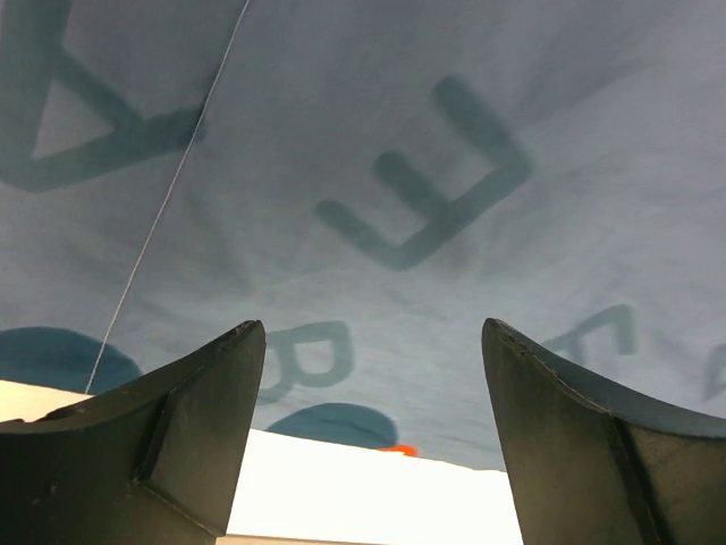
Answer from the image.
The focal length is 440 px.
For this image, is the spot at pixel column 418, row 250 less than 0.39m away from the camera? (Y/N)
Y
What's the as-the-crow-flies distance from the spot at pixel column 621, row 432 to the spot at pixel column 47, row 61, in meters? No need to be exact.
~0.14m
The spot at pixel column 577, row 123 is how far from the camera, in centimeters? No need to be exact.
~13cm
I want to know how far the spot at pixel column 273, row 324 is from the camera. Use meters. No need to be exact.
~0.18m
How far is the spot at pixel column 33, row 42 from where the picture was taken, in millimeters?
~103mm
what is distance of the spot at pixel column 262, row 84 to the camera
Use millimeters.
~115mm
